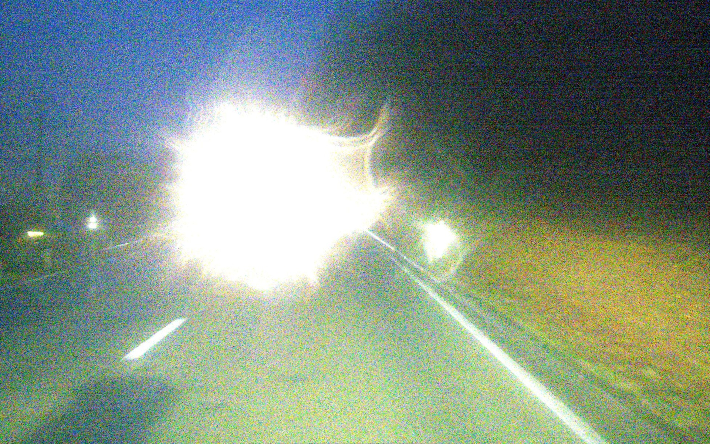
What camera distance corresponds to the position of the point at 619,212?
71.3ft

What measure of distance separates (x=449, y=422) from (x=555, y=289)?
33.0 feet

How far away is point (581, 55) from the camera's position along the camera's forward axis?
1331 inches

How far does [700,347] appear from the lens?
1139 cm

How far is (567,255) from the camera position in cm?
2159

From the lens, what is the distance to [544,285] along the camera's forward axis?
1974 cm

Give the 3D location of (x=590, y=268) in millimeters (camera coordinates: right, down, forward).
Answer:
(3508, 741, 18718)

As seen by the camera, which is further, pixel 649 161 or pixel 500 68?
pixel 500 68

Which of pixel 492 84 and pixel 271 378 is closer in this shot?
pixel 271 378

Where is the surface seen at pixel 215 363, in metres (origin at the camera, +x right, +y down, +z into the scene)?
(-1.28, 1.35, 11.78)

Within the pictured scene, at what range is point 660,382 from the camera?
33.4 feet

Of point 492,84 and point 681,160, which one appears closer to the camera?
point 681,160

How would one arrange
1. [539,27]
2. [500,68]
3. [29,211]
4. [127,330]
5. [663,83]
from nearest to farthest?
[127,330] → [663,83] → [539,27] → [500,68] → [29,211]

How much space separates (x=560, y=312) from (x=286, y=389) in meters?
6.70

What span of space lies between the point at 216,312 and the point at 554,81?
21.6 metres

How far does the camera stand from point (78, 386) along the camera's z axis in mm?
10347

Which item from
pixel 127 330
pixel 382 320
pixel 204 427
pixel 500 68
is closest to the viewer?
pixel 204 427

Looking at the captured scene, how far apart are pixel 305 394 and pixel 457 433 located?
1.96 m

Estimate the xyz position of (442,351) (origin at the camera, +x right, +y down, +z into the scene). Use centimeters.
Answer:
(91, 135, 1286)

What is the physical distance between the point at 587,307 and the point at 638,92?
1049 cm

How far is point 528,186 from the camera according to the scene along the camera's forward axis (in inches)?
1504

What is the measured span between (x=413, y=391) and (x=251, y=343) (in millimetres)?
3720

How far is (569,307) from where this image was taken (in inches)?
649
